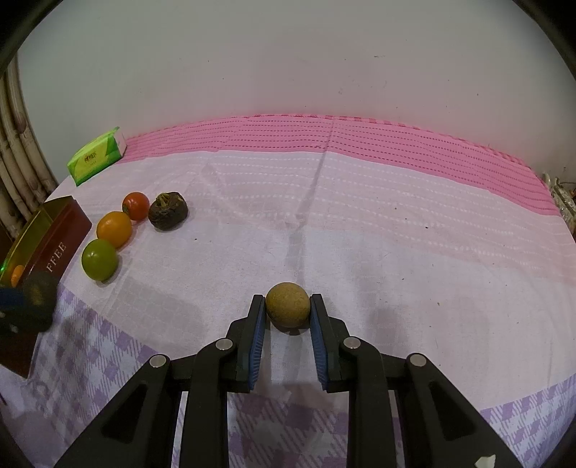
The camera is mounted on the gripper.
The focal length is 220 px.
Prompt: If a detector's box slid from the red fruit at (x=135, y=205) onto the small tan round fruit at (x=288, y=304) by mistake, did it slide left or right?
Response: Right.

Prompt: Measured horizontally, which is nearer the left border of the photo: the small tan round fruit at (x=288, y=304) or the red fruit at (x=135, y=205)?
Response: The red fruit.

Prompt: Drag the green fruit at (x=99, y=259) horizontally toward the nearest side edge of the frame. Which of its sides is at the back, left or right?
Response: Right.

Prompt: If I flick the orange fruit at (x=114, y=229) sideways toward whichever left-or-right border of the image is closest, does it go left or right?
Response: Left.

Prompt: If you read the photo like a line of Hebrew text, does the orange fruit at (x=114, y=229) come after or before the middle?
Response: After.

